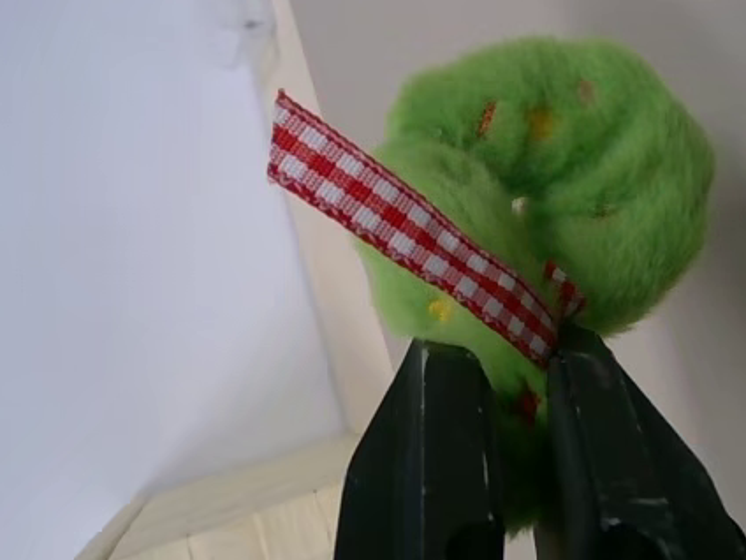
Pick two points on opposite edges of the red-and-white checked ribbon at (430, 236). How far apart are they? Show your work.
Actual span ≈ 4.0 cm
Endpoints: (273, 126), (557, 325)
Span in pixels = sqrt((557 - 273)^2 + (325 - 126)^2) = 347 px
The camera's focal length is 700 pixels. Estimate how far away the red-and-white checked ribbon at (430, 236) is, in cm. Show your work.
Distance from the camera = focal length * actual span / span in pixels = 700 * 4.0 / 347 = 8.1 cm
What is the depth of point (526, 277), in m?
0.085
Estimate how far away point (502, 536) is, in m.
0.064
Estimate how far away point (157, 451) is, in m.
0.587
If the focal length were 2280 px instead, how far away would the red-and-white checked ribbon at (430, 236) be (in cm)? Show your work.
Distance from the camera = focal length * actual span / span in pixels = 2280 * 4.0 / 347 = 26.3 cm
